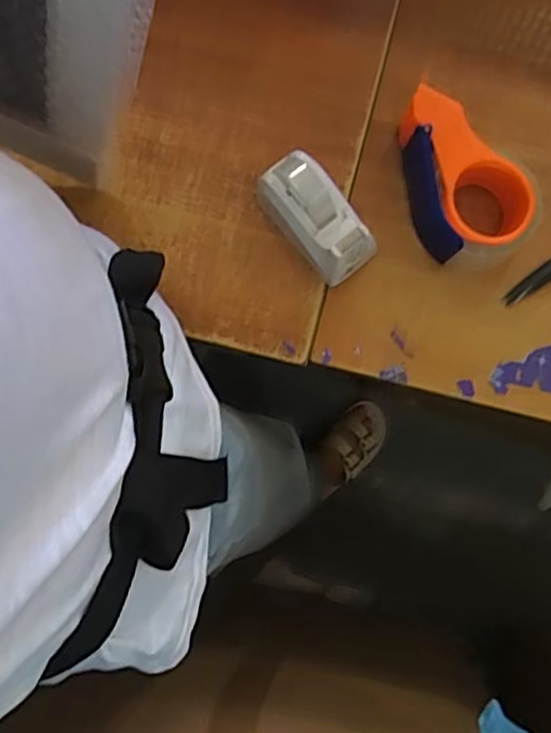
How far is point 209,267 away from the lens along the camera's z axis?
1.938 feet

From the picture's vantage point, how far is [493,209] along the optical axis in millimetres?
564

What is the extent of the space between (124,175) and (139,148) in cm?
2.9

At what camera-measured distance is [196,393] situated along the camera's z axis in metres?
0.45

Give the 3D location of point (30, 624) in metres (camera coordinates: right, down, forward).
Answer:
(-0.098, 0.103, 0.285)

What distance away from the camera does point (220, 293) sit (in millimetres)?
587

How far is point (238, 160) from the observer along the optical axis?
0.60 meters

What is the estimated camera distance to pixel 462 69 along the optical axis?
0.61 meters

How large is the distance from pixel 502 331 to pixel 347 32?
335 millimetres

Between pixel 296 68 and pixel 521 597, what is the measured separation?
1.01 meters

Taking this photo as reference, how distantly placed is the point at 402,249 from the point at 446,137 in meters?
0.10

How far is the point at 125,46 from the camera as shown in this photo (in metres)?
0.41

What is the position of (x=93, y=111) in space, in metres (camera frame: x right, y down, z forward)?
(-0.127, -0.185, 0.464)

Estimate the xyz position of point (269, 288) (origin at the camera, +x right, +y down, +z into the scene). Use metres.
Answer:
(-0.002, -0.073, 0.584)

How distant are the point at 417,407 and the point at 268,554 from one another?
0.49 m

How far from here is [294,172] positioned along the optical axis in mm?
522

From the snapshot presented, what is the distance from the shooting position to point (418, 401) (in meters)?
1.00

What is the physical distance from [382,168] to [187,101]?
198 millimetres
